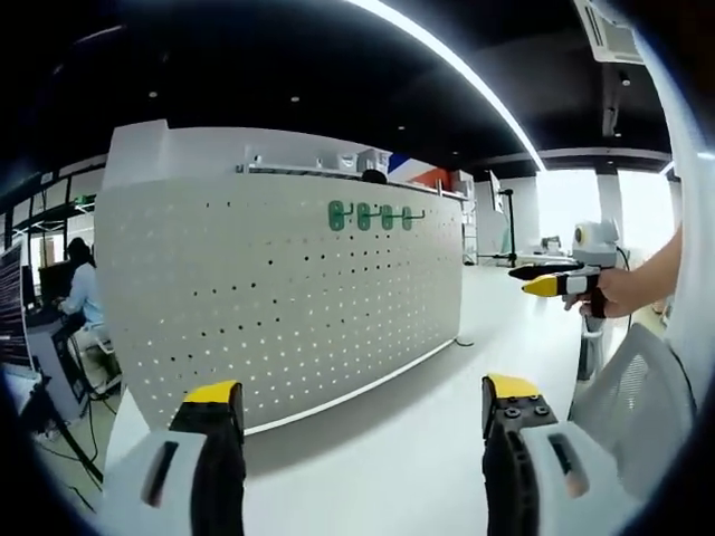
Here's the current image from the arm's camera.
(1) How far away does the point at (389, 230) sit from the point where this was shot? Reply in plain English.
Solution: I'd estimate 40.8 centimeters.
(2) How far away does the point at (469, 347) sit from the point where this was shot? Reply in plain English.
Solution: I'd estimate 54.3 centimeters.
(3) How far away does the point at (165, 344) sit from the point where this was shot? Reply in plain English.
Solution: I'd estimate 20.7 centimeters.
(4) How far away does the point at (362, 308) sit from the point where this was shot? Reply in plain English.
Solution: I'd estimate 38.8 centimeters.
